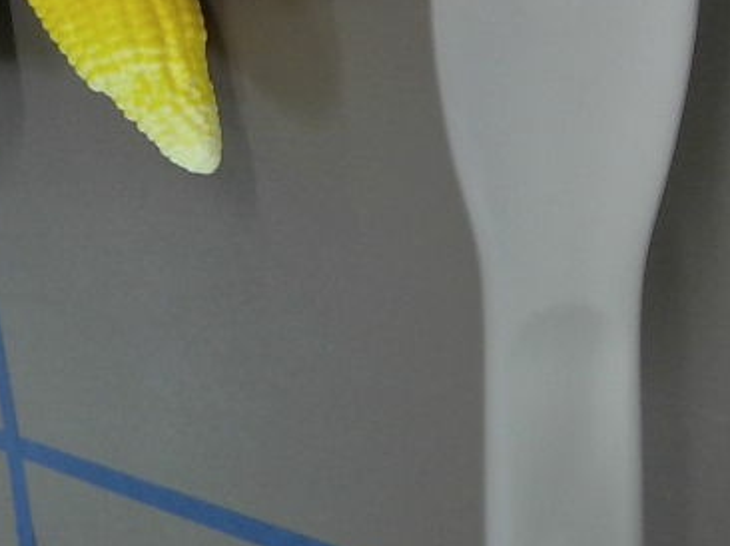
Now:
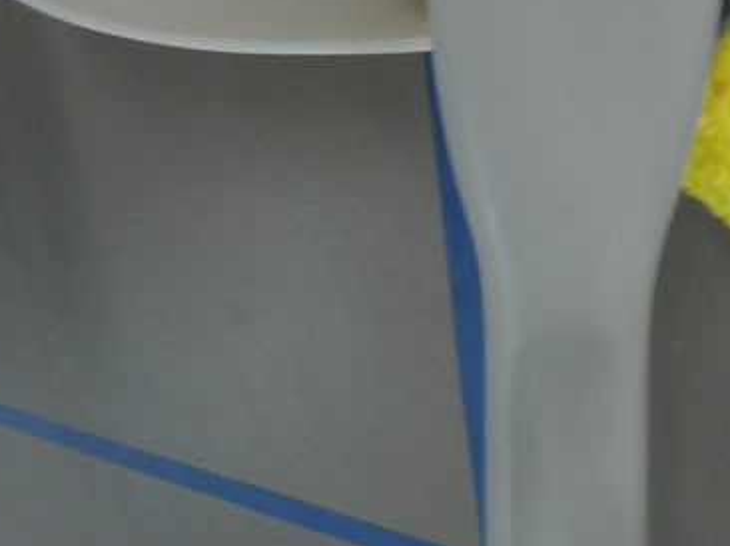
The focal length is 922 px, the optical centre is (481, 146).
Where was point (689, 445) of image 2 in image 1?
[89, 339]
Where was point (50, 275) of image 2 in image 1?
out of view
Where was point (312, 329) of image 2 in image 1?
out of view
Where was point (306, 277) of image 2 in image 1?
out of view
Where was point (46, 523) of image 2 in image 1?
out of view
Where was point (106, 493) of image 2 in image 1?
out of view
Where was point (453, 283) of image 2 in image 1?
out of view
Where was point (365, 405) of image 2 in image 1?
out of view
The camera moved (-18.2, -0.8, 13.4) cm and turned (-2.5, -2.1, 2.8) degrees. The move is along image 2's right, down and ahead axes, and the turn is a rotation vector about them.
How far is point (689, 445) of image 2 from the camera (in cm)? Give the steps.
Match in image 1: (89, 339)
Lens distortion: small
With the camera's turn undone = (89, 339) rotated by (2.5, 2.1, -2.8) degrees = (140, 313)
Shift in x = 140 − 689 = -549 px
Pixels from centre = 140 − 481 = -341 px
Depth = (focal length × move right − pixels from centre × move ahead) ÷ shift = (922 × (-18.2) − (-341) × 13.4) ÷ (-549) = (-16780.4 − (-4569.4)) ÷ (-549) = -12211 ÷ (-549) = 22.2 cm
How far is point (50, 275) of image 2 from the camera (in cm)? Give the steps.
Match in image 1: out of view, so can't triangulate
Depth by eye ≈ 34.8 cm
